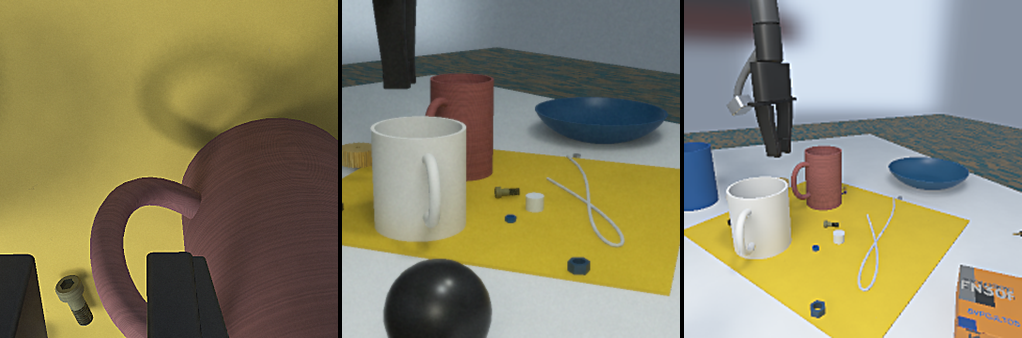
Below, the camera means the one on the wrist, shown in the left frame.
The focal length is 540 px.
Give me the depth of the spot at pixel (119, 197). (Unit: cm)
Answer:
16.9cm
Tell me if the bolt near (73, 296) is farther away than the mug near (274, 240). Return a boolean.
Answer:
true
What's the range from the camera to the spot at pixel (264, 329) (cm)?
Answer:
13.2cm
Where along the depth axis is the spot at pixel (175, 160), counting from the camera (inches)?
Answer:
8.4in
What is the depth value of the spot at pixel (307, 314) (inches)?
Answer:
5.1in
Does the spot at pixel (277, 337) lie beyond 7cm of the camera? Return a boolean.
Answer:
true
